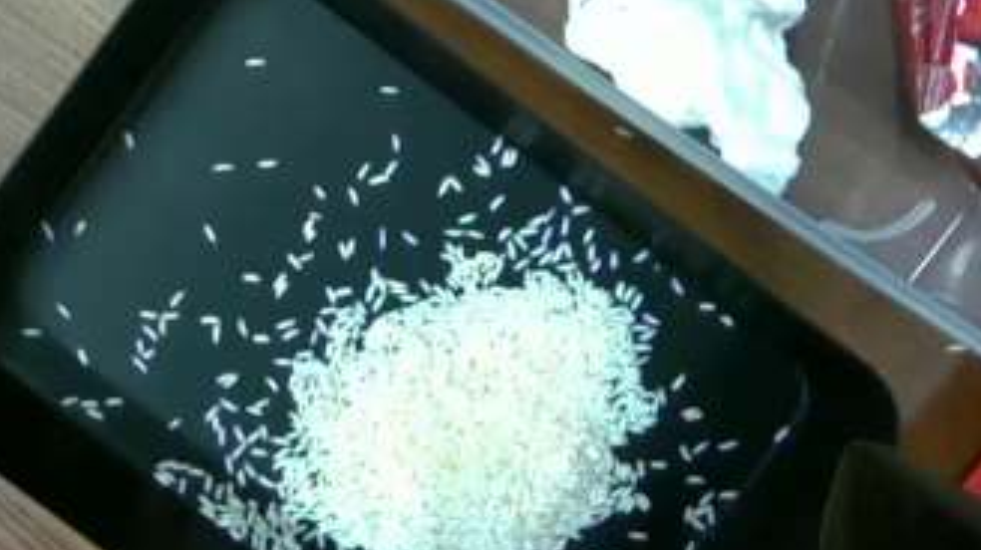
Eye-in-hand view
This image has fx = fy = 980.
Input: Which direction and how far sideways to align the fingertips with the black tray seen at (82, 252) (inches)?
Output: Left by 3.9 inches.
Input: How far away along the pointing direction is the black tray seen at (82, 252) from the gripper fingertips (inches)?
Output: 8.4 inches.
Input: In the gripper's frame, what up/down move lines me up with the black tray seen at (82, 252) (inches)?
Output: Down by 4.2 inches.
